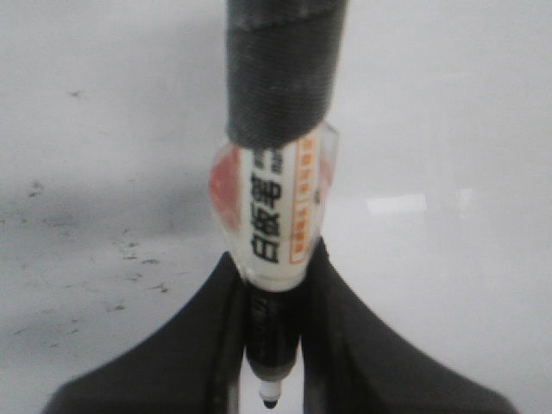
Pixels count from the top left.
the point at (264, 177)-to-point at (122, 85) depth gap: 2 inches.
